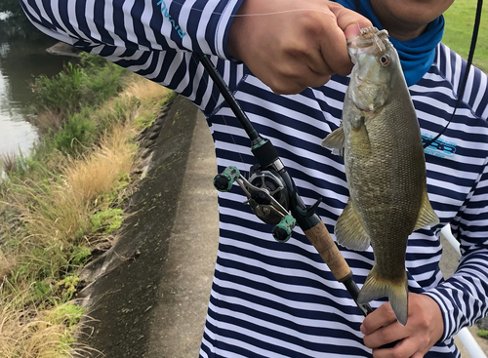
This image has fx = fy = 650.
Width of the smallmouth bass near column 381, row 168 please.
[a] 15 cm
[b] 5 cm
[c] 3 cm
[d] 9 cm
d

Looking at the cork rod grip near column 329, row 251, how wide is it?
[a] 1 cm
[b] 2 cm
b

What's your best estimate of how long the cork rod grip near column 329, row 251 is?
[a] 8 cm
[b] 2 cm
[c] 5 cm
[d] 3 cm
a

Estimate the physical length of the smallmouth bass near column 381, row 168 from the picture.
[a] 18 cm
[b] 33 cm
[c] 110 cm
[d] 60 cm
b

Tell me how long the baitcasting reel near column 262, row 196 is, end to end.
[a] 10 cm
[b] 16 cm
a

